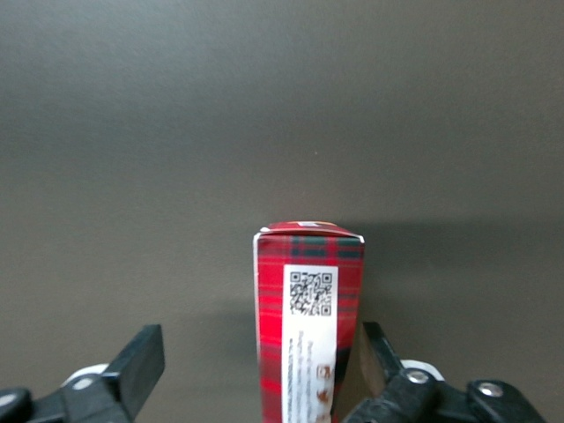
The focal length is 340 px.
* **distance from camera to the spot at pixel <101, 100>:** 23.1 cm
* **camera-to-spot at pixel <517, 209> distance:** 22.3 cm
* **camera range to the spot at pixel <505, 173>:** 22.3 cm
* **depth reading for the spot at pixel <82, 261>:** 23.2 cm
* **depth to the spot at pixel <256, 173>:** 22.8 cm
